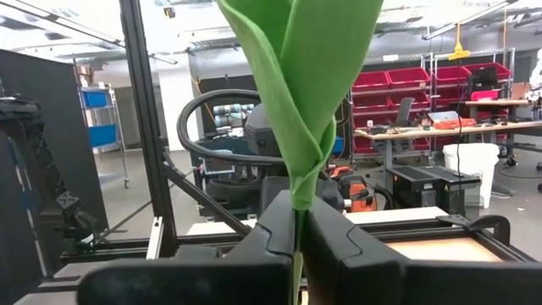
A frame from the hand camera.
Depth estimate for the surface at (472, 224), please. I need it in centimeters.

62 centimeters

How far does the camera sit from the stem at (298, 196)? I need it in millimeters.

84 millimeters

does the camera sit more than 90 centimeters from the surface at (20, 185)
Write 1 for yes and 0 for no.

1

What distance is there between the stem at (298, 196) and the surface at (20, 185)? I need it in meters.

2.70 meters

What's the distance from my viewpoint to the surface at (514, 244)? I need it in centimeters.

199 centimeters

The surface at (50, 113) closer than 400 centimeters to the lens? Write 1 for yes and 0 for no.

1

